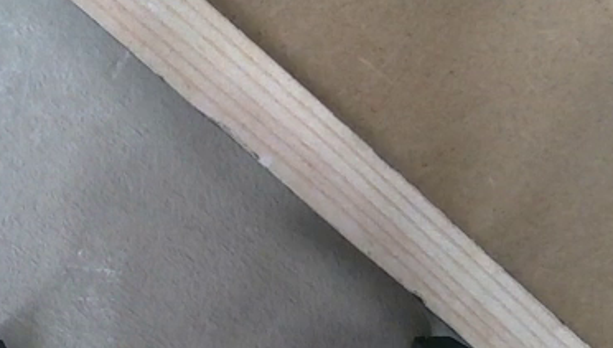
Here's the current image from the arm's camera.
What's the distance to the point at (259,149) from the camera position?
121 mm.
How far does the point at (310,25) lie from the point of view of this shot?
130 mm.
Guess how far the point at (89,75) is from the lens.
135 mm.
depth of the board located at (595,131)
137 mm.
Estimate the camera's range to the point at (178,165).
139 mm.
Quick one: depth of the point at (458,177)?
136 mm.
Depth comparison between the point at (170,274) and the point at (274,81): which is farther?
The point at (170,274).
